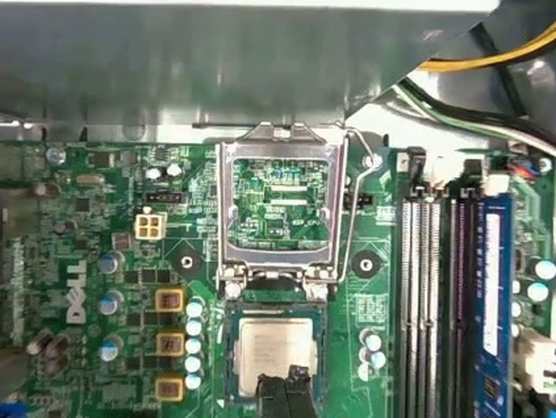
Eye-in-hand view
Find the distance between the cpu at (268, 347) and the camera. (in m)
0.215 m
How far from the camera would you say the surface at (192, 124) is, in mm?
218 mm
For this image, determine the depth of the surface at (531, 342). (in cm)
20.8 cm
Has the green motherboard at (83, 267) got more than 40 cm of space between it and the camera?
no
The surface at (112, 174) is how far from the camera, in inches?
8.5 in
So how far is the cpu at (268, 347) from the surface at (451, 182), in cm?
10.0 cm
